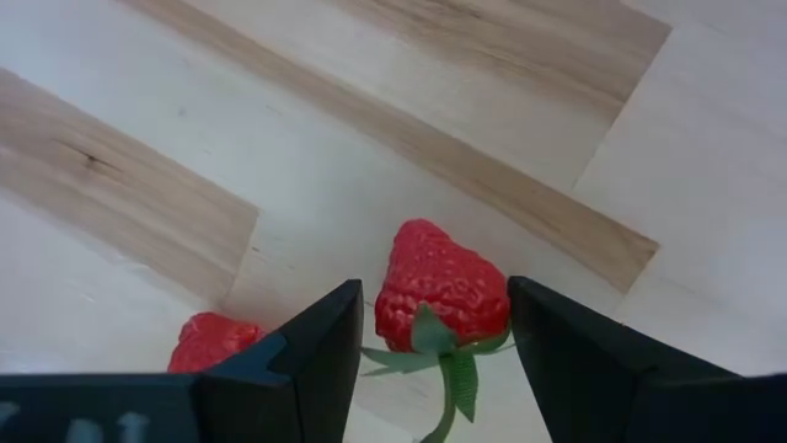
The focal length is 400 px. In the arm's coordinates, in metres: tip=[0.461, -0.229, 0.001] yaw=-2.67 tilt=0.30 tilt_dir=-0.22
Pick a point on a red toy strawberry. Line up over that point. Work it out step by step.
Red toy strawberry: at (444, 305)
Spot straight below the gripper: (434, 295)
Gap right in the image ≈ 0.005 m
Gap up in the image ≈ 0.005 m (as if seen from straight overhead; perspective puts the point's pixel below the landing spot)
Image right, in the arm's axes = (cos(yaw), sin(yaw)) = (cos(-2.67), sin(-2.67)) = (-0.891, -0.454)
Image up, in the arm's axes = (-sin(yaw), cos(yaw)) = (0.454, -0.891)
Move = gap right * image right + gap up * image up = 0.005 * (-0.891, -0.454) + 0.005 * (0.454, -0.891) = (-0.002, -0.007) m
Target = tip + move = (0.461, -0.229) + (-0.002, -0.007) = (0.459, -0.236) m
Length of the move = sqrt((-0.002)^2 + (-0.007)^2) = 0.007 m
Already lined up (within 0.02 m)? 0.007 < 0.02, so yes
